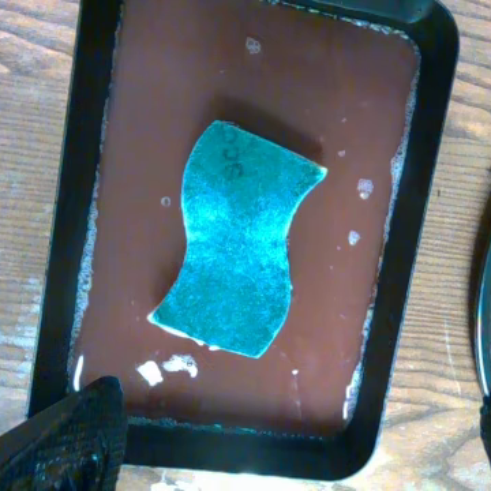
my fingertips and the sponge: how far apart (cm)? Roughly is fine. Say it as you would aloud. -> Fifteen centimetres.
